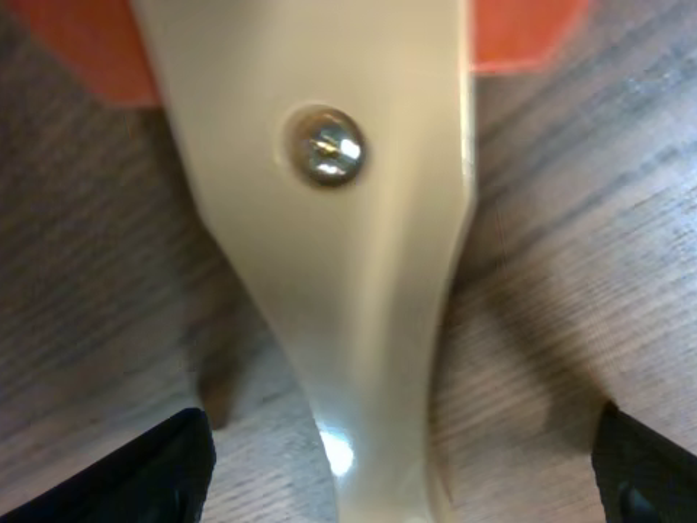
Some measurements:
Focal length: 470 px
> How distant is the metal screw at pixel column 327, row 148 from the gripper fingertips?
around 2.5 inches
